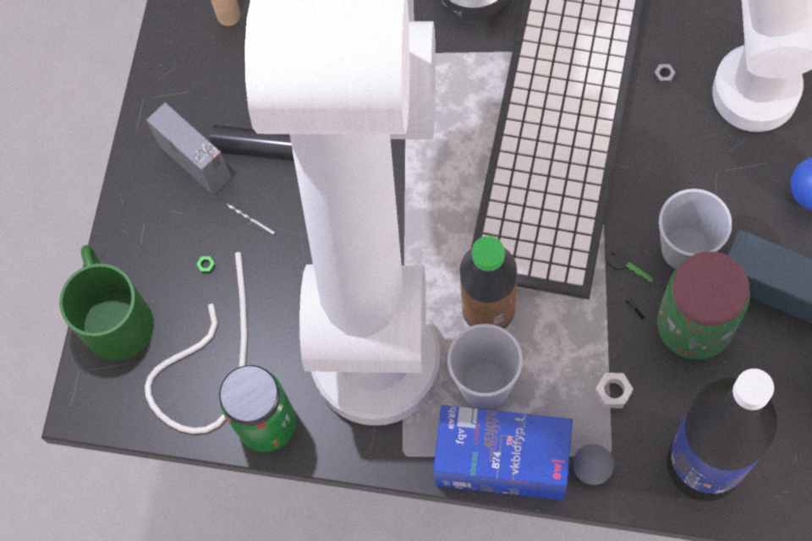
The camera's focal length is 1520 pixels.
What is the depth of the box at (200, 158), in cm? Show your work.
Actual size ≈ 10.7 cm
Endpoints: (152, 114), (226, 182)
Apparent size = √((226 - 152)² + (182 - 114)²) = 100 px
Depth = focal length · actual size / apparent size = 1520 · 10.7 / 100 = 162.6 cm
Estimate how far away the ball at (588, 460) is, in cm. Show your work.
Actual size ≈ 3.9 cm
Endpoints: (578, 450), (607, 478)
Apparent size = √((607 - 578)² + (478 - 450)²) = 40 px
Depth = focal length · actual size / apparent size = 1520 · 3.9 / 40 = 148.2 cm
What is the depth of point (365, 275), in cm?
127.8
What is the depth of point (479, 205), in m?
1.606
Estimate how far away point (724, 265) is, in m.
1.442
